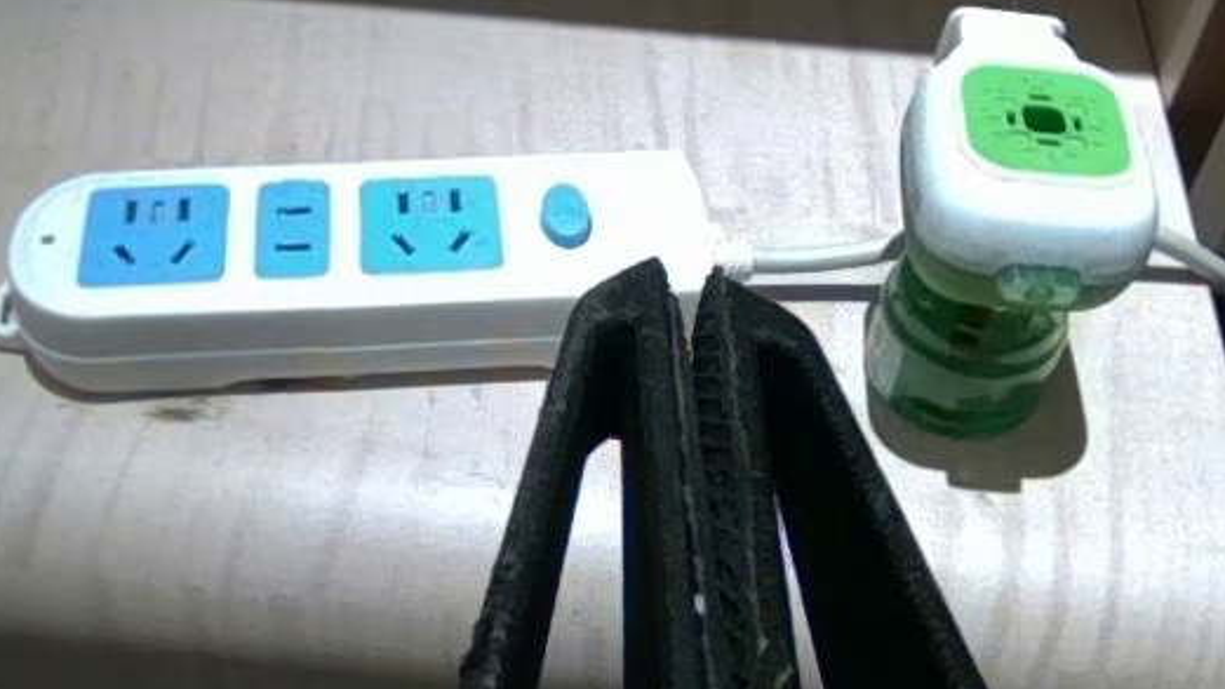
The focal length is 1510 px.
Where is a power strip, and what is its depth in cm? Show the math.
Location: (252, 273)
Edge pixels: (347, 162), (356, 373)
Span in pixels = √((356 - 347)² + (373 - 162)²) = 211 px
True span ≈ 5.6 cm
Distance from the camera = focal length × true span / span in pixels = 1510 × 5.6 / 211 = 40.1 cm
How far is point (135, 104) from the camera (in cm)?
44.6
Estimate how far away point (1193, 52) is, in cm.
43.0
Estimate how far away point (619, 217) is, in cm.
38.2
